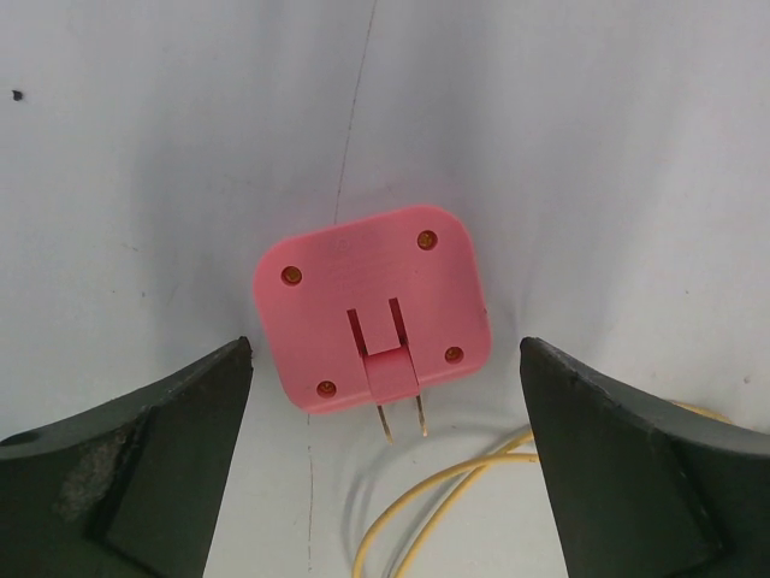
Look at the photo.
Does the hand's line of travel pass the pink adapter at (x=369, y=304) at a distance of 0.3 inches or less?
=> No.
